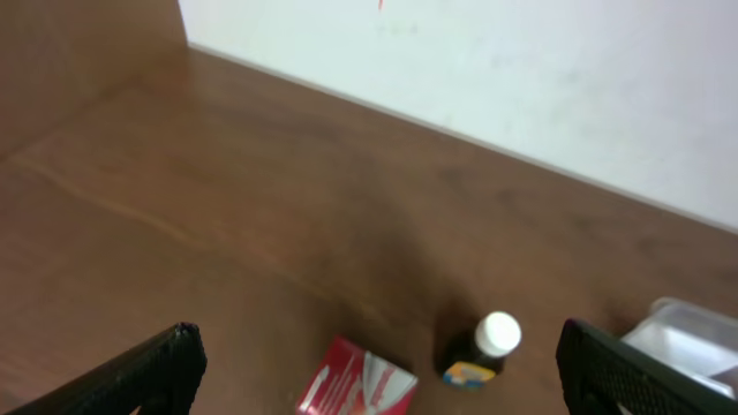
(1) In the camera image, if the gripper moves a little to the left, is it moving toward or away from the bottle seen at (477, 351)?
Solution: away from
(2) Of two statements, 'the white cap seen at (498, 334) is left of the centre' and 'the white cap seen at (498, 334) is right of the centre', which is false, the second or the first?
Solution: the first
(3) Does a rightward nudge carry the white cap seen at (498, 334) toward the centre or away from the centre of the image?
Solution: away from the centre
